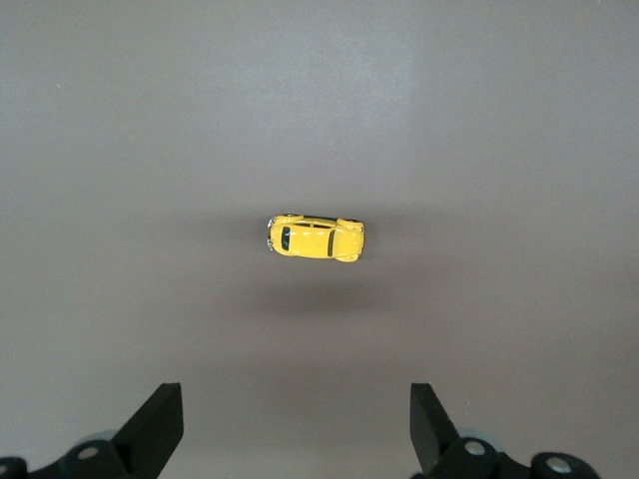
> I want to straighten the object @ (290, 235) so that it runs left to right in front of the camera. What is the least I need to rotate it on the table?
6°
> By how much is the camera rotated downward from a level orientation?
77°
